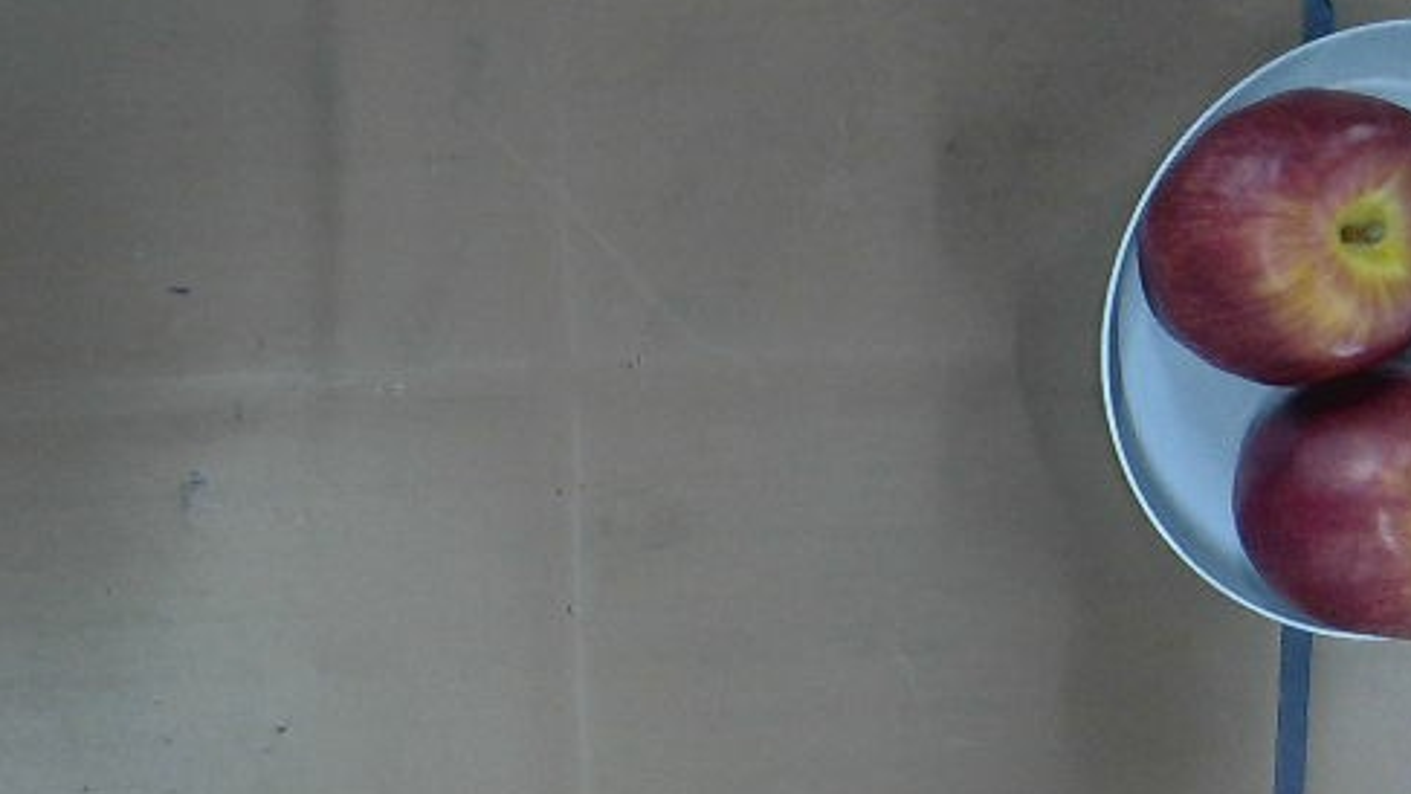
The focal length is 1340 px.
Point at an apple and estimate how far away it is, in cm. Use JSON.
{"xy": [1284, 236], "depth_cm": 34.6}
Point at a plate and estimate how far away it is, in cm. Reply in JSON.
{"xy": [1180, 415], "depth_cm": 41.1}
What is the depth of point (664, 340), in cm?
41.5
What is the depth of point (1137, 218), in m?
0.387
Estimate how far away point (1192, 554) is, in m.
0.405
